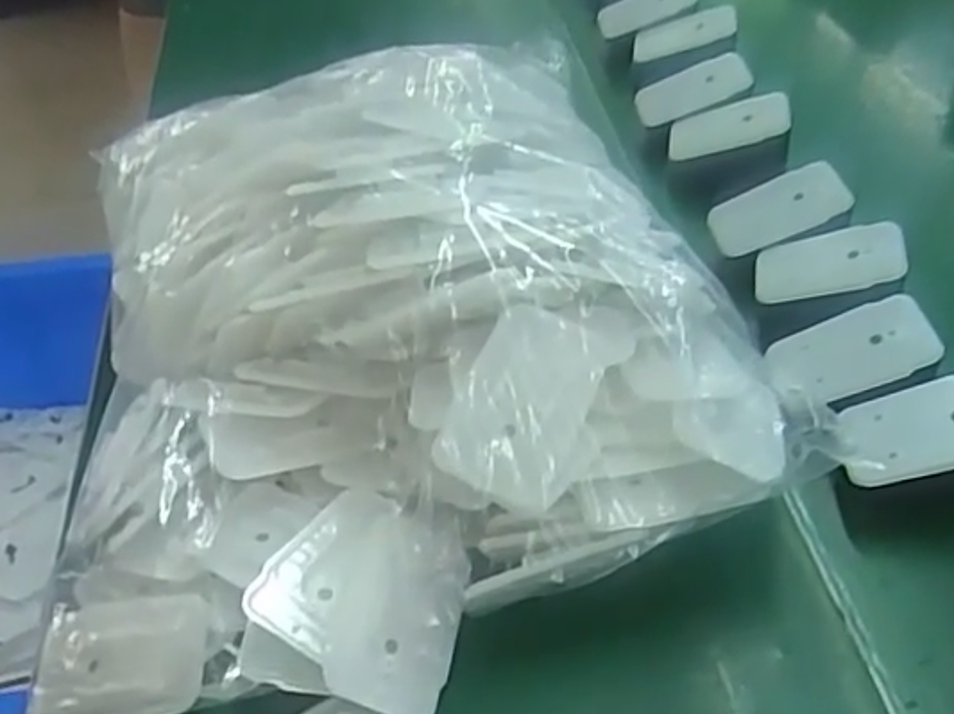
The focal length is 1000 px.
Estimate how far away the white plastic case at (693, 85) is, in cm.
60.1
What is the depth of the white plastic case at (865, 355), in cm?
43.0
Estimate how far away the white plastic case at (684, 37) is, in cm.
66.2
